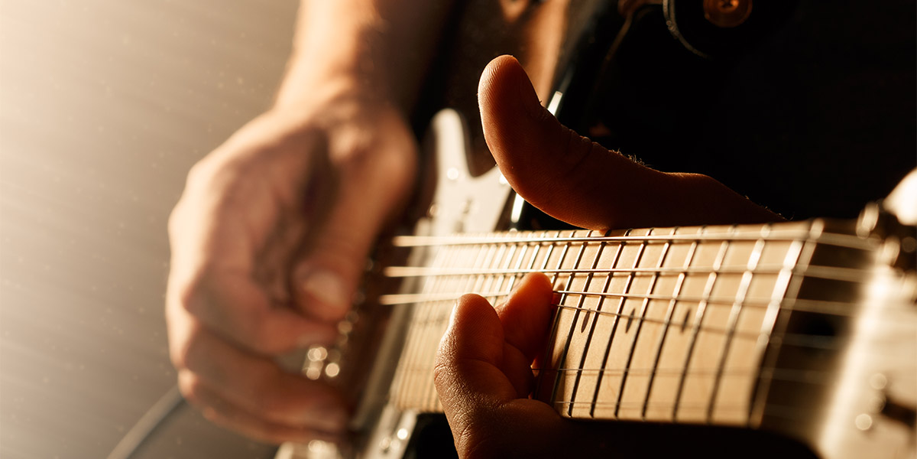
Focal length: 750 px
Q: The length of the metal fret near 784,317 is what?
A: about 4.2 centimetres
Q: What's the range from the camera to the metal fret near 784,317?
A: about 15.3 centimetres
